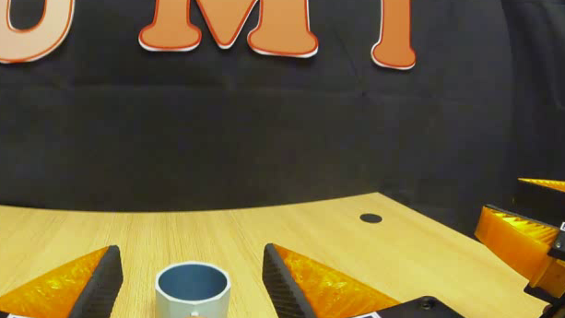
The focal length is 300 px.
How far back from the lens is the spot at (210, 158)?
60.6 cm
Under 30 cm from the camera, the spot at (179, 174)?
No
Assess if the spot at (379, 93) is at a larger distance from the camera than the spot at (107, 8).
Yes
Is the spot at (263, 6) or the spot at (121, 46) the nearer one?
The spot at (121, 46)
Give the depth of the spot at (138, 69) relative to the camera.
49.2 cm
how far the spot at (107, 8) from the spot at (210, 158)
41.5 cm
